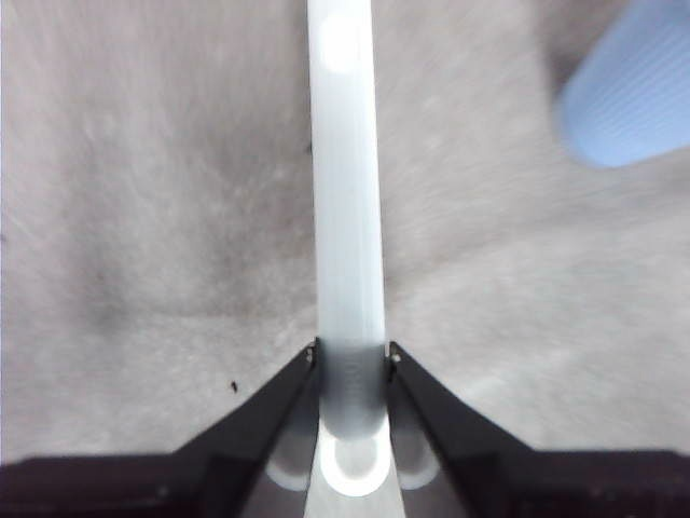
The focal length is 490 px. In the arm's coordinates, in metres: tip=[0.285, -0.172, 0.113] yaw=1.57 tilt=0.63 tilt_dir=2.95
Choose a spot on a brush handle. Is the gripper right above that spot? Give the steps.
Brush handle: pixel (347, 215)
Going straight down, the gripper lands at: (353, 358)
Error right in the picture: about -0.004 m
Error up in the picture: about 0.034 m
Picture right, in the arm's axes = (cos(yaw), sin(yaw)) = (cos(1.57), sin(1.57)) = (0.001, 1.000)
Picture up, in the arm's axes = (-sin(yaw), cos(yaw)) = (-1.000, 0.001)
Move = error right * picture right + error up * picture up = -0.004 * (0.001, 1.000) + 0.034 * (-1.000, 0.001) = (-0.034, -0.004) m
New position = tip + move = (0.285, -0.172) + (-0.034, -0.004) = (0.251, -0.176) m
Distance to move = sqrt((-0.034)^2 + (-0.004)^2) = 0.034 m
Lined up (within 0.02 m)? 0.034 >= 0.02, so no
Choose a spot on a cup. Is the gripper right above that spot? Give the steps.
Cup: pixel (630, 92)
Going straight down, the gripper lands at: (353, 358)
Error right in the picture: about 0.125 m
Error up in the picture: about 0.115 m
Picture right, in the arm's axes = (cos(yaw), sin(yaw)) = (cos(1.57), sin(1.57)) = (0.001, 1.000)
Picture up, in the arm's axes = (-sin(yaw), cos(yaw)) = (-1.000, 0.001)
Move = error right * picture right + error up * picture up = 0.125 * (0.001, 1.000) + 0.115 * (-1.000, 0.001) = (-0.115, 0.125) m
New position = tip + move = (0.285, -0.172) + (-0.115, 0.125) = (0.170, -0.047) m
Distance to move = sqrt((-0.115)^2 + 0.125^2) = 0.170 m
Lined up (within 0.02 m)? 0.170 >= 0.02, so no
